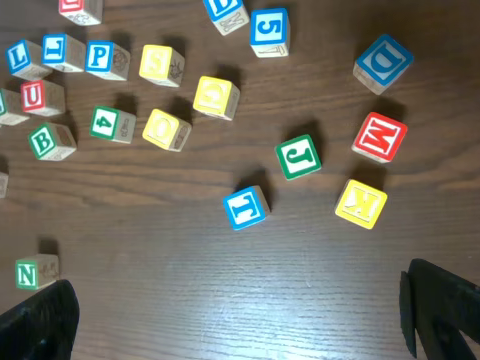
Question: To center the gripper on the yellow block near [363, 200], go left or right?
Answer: Right

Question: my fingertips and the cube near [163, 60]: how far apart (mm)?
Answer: About 256mm

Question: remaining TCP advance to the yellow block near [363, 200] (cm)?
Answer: About 14.9cm

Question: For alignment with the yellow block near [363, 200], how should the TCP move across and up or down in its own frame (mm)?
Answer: Right by 102mm, down by 48mm

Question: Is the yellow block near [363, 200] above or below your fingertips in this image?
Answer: Above

